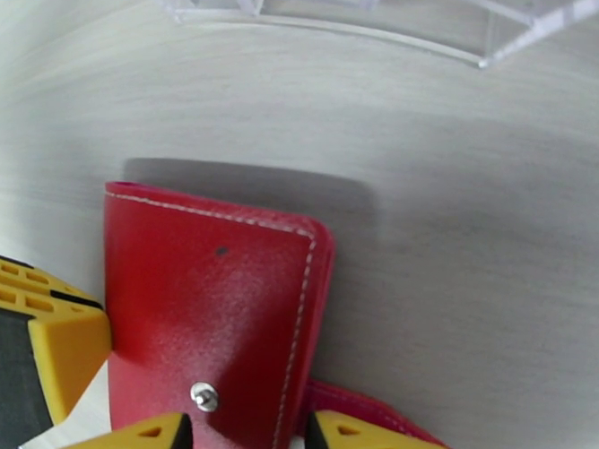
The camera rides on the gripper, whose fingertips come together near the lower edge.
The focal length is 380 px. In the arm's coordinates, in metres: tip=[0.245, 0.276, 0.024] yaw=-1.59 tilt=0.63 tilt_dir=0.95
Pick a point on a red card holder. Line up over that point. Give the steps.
Red card holder: at (216, 285)
Where the gripper would land: (263, 430)
Offset right in the image ≈ -0.013 m
Offset up in the image ≈ 0.038 m
Image right, in the arm's axes = (cos(yaw), sin(yaw)) = (cos(-1.59), sin(-1.59)) = (-0.019, -1.000)
Image up, in the arm's axes = (-sin(yaw), cos(yaw)) = (1.000, -0.019)
Move = offset right * image right + offset up * image up = -0.013 * (-0.019, -1.000) + 0.038 * (1.000, -0.019) = (0.038, 0.012) m
Goal = tip + move = (0.245, 0.276) + (0.038, 0.012) = (0.283, 0.288) m
Length of the move = sqrt(0.038^2 + 0.012^2) = 0.040 m
Already lined up (within 0.02 m)? 0.040 >= 0.02, so no
